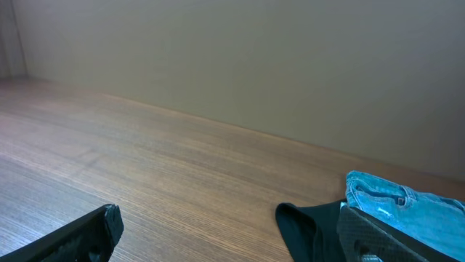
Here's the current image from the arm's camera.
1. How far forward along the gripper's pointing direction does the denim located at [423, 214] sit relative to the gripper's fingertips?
19.7 centimeters.
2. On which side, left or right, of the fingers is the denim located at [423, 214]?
Right.
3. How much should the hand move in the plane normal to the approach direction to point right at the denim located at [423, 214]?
29.0 centimeters to the right, then 19.0 centimeters down.
